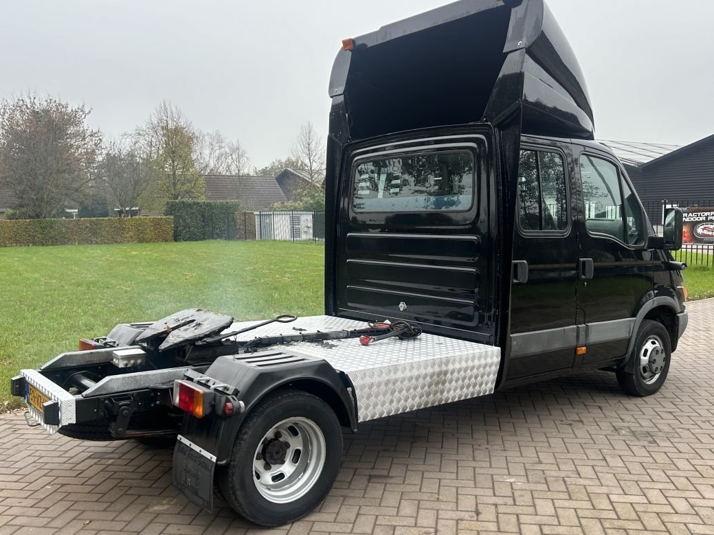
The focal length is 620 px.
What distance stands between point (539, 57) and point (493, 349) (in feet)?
6.81

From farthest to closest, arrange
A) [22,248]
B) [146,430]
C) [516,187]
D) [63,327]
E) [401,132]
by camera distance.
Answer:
1. [22,248]
2. [63,327]
3. [401,132]
4. [516,187]
5. [146,430]

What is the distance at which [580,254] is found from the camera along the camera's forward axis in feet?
16.2

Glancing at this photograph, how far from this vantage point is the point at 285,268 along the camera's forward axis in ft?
56.1

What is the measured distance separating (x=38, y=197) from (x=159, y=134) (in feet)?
31.5

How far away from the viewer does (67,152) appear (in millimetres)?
35186

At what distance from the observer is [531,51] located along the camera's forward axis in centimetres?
422

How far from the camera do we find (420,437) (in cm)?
492

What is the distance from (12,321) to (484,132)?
7.75m

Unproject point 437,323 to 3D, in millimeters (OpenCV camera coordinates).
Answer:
(628, 433, 4829)

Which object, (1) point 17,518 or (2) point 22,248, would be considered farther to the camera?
(2) point 22,248

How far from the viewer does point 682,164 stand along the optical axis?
3711 centimetres

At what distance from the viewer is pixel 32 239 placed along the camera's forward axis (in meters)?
31.3

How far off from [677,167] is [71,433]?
40.4 meters

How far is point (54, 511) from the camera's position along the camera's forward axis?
3.76 m

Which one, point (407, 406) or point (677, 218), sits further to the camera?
point (677, 218)

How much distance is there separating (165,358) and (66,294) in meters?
8.99

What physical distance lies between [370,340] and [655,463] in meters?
2.19

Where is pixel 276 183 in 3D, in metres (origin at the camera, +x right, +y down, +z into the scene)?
(-6.92, -7.32, 54.44)

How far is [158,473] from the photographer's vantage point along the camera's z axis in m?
4.31

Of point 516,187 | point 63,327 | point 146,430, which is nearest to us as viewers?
point 146,430

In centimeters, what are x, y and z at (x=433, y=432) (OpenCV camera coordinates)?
(62, 134, 502)
